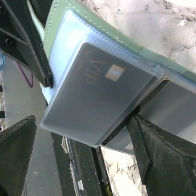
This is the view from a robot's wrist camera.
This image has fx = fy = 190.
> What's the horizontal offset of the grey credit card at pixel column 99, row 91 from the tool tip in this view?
Right 1 centimeter
